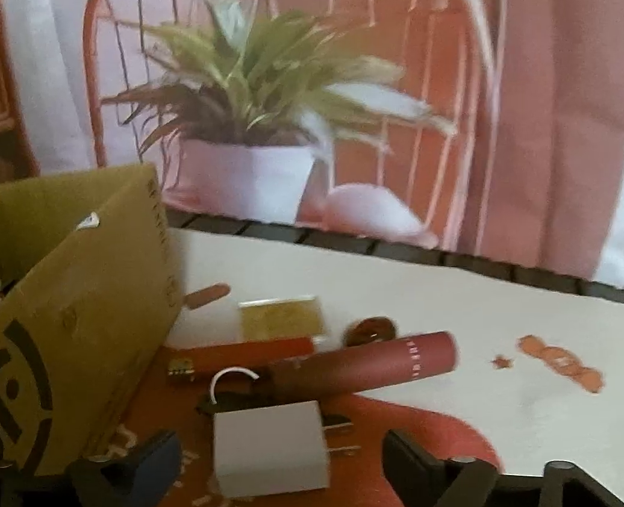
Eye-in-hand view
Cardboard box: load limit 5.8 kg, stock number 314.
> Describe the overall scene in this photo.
Several small items, including a white plug-in charger and a dark red tube, lie on a white and red printed surface beside an open cardboard box. Behind them is a picture of a leafy plant in a pale pot, with pink curtain-like folds to the right. Dark gripper fingers show at the bottom of the view.
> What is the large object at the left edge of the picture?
It is an open cardboard box.
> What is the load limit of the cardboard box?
5.8 kg
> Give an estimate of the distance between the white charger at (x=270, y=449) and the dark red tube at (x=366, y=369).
68 mm
